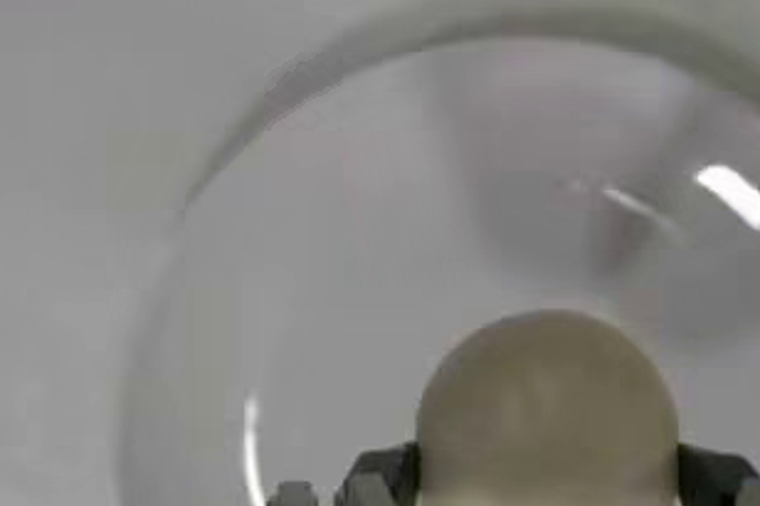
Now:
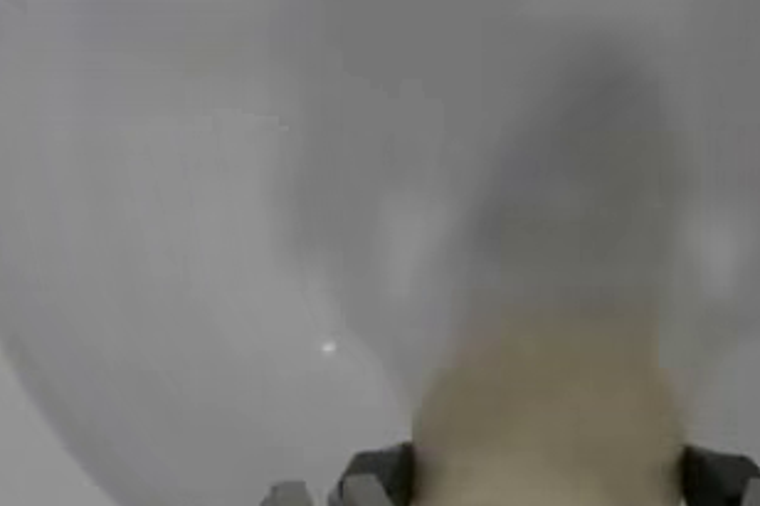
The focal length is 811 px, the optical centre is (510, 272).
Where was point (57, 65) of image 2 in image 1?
[233, 293]
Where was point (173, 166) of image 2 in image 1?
[283, 385]
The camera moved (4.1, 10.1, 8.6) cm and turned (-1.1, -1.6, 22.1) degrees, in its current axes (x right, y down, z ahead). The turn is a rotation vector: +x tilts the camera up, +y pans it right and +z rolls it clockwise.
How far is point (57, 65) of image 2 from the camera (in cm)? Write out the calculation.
In image 1: (233, 293)
Lens distortion: small
With the camera's turn undone = (233, 293) rotated by (1.1, 1.6, -22.1) degrees = (283, 375)
Disparity in y = 375 − 65 = 310 px
Pixels from centre = 375 − 272 = 103 px
Depth = (focal length × move down − pixels from centre × move ahead) / disparity = (811 × 10.1 − 103 × 8.6) / 310 = (8191.1 − 885.8) / 310 = 7305.3 / 310 = 23.6 cm
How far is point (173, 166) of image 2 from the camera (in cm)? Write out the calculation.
In image 1: (283, 385)
Lens distortion: small
With the camera's turn undone = (283, 385) rotated by (1.1, 1.6, -22.1) degrees = (363, 441)
Disparity in y = 441 − 166 = 275 px
Pixels from centre = 441 − 272 = 169 px
Depth = (focal length × move down − pixels from centre × move ahead) / disparity = (811 × 10.1 − 169 × 8.6) / 275 = (8191.1 − 1453.4) / 275 = 6737.7 / 275 = 24.5 cm
